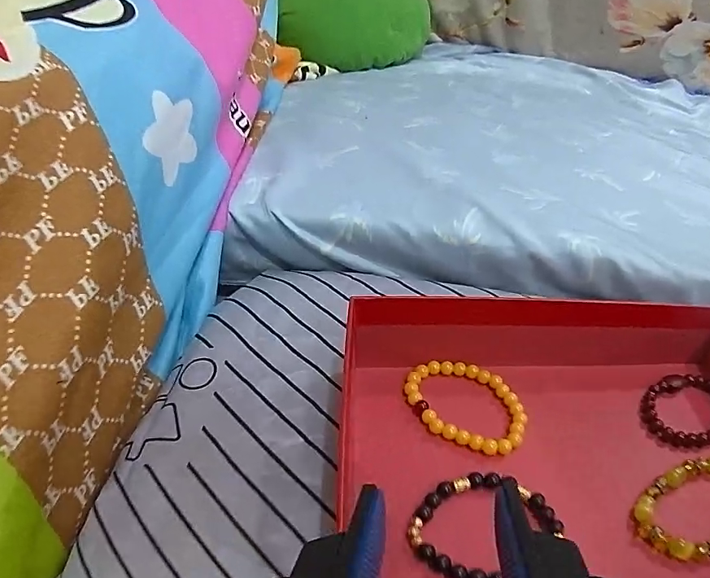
### Tell me which of the spot at pixel (235, 17) and the spot at pixel (530, 498) sits nearer to the lens.
The spot at pixel (530, 498)

### Which has more distance from the camera: the spot at pixel (397, 527) or the spot at pixel (246, 299)?
The spot at pixel (246, 299)

### What's the depth to the spot at pixel (610, 282)? Round it. Write numbers in words.
Thirty-two centimetres

### Measure the straight-line distance from the spot at pixel (429, 335) to the spot at pixel (122, 345). Round it. Write numbers in words.
Seventeen centimetres

### What distance is the spot at pixel (122, 345) from the camera at? Round it. Write numbers in words.
Twenty-five centimetres

